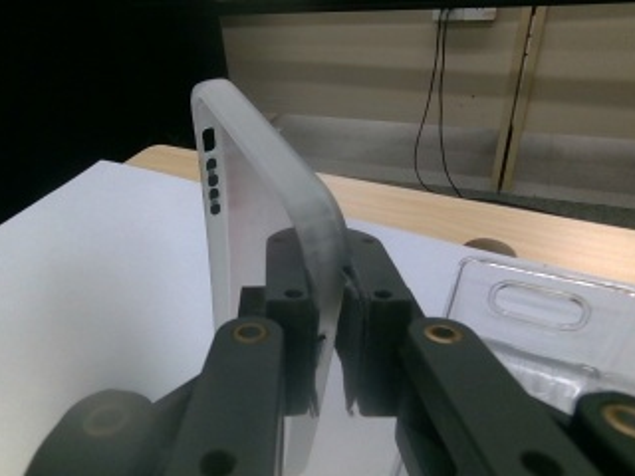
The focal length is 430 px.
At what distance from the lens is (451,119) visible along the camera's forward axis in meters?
1.48

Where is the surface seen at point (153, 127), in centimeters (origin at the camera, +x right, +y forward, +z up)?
(-44.9, 114.6, 30.2)

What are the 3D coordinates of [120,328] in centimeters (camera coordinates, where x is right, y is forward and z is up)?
(-17.5, 36.8, -8.0)

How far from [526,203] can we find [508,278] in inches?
56.95

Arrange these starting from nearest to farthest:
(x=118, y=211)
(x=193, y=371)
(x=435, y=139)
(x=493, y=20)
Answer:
(x=193, y=371) → (x=118, y=211) → (x=493, y=20) → (x=435, y=139)

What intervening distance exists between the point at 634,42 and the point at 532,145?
590mm

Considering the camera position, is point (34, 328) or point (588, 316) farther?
point (34, 328)

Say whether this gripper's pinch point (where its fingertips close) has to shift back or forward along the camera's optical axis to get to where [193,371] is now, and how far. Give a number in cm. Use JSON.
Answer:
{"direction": "forward", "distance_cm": 21.4}

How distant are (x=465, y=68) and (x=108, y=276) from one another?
1278mm

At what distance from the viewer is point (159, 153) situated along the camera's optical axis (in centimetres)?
67.5

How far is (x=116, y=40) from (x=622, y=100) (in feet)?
4.44

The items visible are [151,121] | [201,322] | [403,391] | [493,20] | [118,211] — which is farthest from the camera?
[493,20]

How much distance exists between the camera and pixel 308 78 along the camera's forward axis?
1.59m

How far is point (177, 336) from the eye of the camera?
35.6 cm

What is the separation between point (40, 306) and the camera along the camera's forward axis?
39.8 centimetres

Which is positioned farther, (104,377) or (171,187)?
(171,187)

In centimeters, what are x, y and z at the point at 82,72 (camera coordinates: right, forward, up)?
(-52.7, 92.1, 37.2)

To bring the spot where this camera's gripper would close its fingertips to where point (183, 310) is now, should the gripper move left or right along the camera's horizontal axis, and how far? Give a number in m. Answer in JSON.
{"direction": "left", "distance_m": 0.119}

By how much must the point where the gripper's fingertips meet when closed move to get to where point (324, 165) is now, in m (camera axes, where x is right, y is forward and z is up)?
(0.027, 1.791, 0.324)

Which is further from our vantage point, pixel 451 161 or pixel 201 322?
pixel 451 161

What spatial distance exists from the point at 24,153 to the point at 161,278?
66.7 centimetres

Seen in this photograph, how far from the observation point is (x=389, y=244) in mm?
417

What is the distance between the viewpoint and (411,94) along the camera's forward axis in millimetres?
1473

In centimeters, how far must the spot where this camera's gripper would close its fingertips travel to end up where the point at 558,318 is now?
23.7

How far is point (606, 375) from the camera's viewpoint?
290 mm

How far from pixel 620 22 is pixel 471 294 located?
4.027 feet

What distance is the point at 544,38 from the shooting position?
1.25 m
